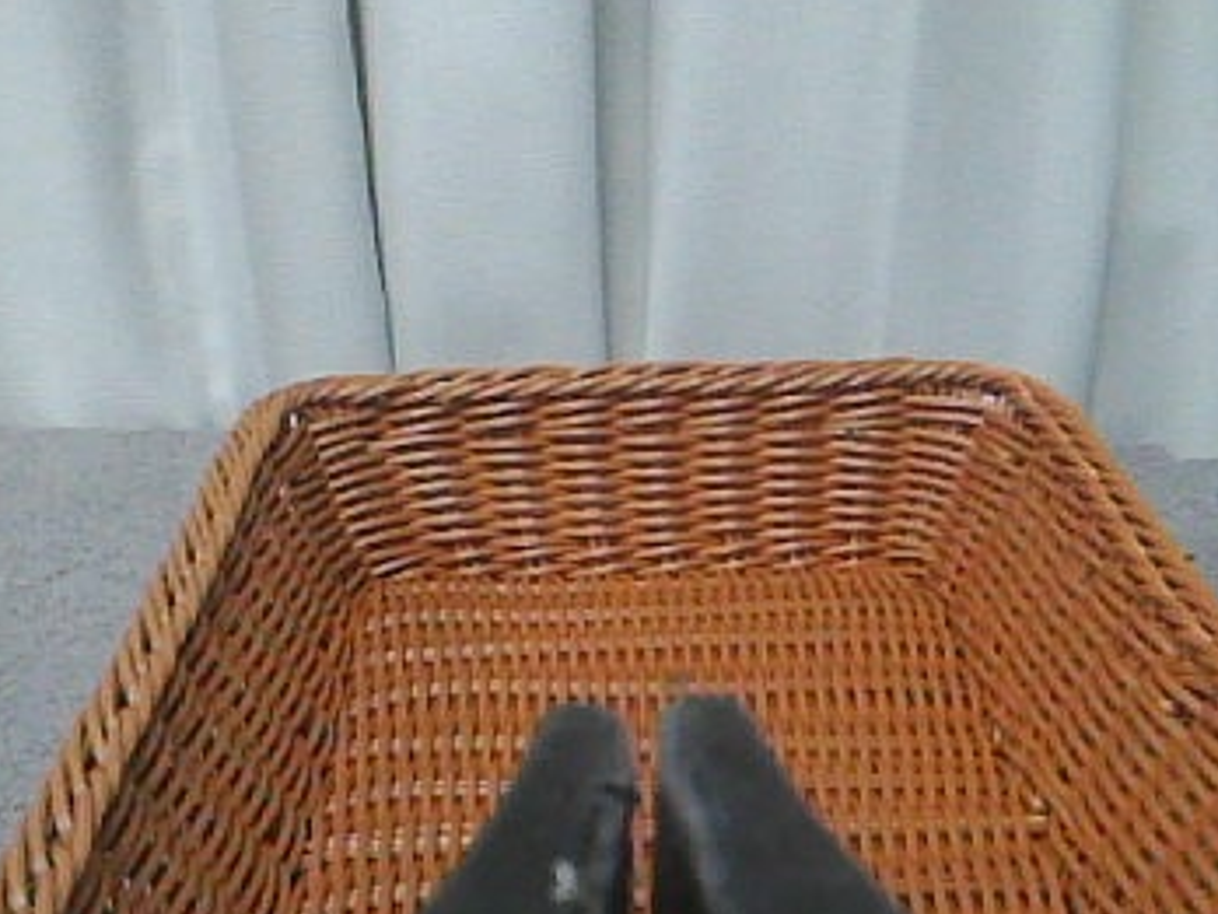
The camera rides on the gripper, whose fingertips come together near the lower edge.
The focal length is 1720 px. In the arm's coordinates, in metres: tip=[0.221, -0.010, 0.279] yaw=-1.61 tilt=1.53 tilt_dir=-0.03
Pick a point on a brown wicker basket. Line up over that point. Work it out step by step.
Brown wicker basket: at (568, 506)
Spot straight below the gripper: below the image
Error right in the image ≈ -0.010 m
Error up in the image ≈ 0.377 m
Image right, in the arm's axes = (cos(yaw), sin(yaw)) = (cos(-1.61), sin(-1.61)) = (-0.039, -0.999)
Image up, in the arm's axes = (-sin(yaw), cos(yaw)) = (0.999, -0.039)
Move = error right * image right + error up * image up = -0.010 * (-0.039, -0.999) + 0.377 * (0.999, -0.039) = (0.377, -0.005) m
New position = tip + move = (0.221, -0.010) + (0.377, -0.005) = (0.598, -0.015) m
Length of the move = sqrt(0.377^2 + (-0.005)^2) = 0.377 m
Lined up to begin with (within 0.02 m)? 0.377 >= 0.02, so no
